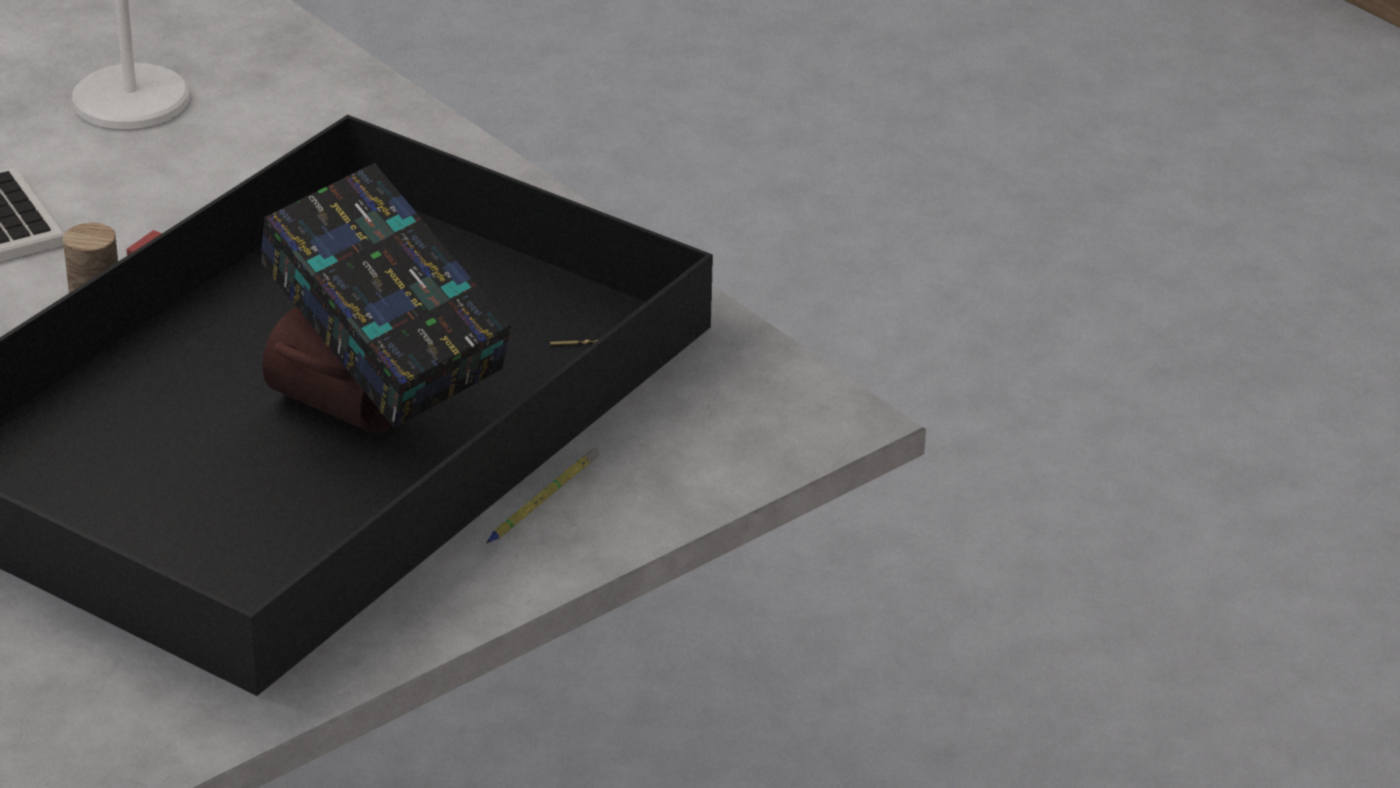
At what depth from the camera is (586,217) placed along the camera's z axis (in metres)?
2.775

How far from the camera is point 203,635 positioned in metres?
2.350

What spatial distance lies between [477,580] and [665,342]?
33.1 centimetres

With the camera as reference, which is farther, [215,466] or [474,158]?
[474,158]

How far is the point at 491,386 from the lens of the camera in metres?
2.673

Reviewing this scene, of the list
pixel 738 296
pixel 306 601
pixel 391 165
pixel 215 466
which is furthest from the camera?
pixel 738 296

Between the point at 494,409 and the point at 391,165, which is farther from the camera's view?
the point at 391,165

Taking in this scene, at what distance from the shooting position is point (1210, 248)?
4089 mm

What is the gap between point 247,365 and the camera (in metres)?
2.691

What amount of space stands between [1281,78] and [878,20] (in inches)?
22.69

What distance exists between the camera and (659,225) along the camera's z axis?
410.5 centimetres

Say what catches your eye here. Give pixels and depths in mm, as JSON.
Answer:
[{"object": "pen", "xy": [543, 495], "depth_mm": 2545}]

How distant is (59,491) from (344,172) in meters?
0.502

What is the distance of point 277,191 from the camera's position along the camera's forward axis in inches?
111.68

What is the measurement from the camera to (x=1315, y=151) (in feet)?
14.088

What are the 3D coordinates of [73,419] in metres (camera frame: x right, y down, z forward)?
(-0.516, 0.021, 2.622)

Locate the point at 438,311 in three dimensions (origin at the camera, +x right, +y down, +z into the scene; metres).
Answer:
(-0.208, -0.066, 2.531)

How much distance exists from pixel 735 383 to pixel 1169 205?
161.1 centimetres
